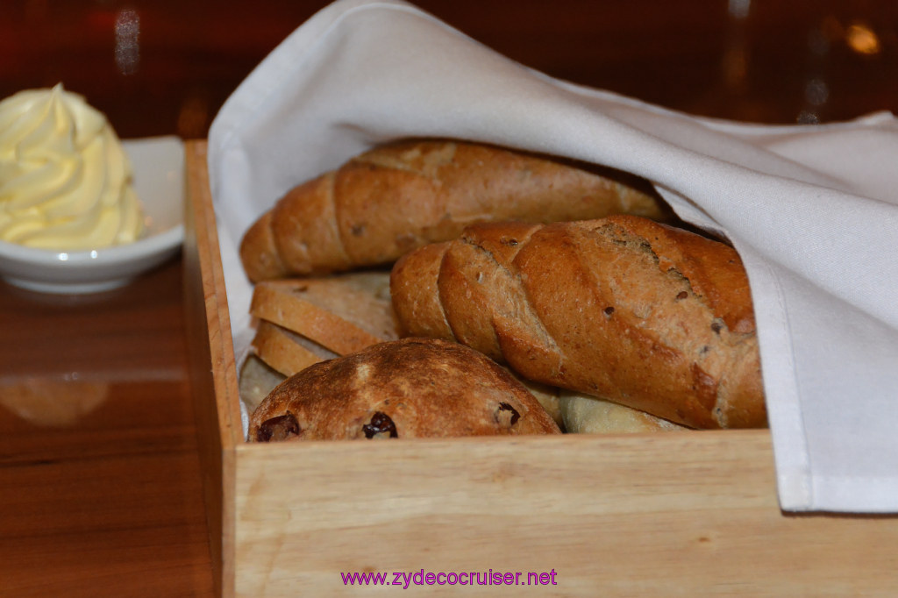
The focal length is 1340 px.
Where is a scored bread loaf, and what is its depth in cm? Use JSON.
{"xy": [426, 204], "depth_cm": 41.0}
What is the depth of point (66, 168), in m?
0.476
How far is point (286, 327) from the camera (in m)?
0.406
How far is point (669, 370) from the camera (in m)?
0.346
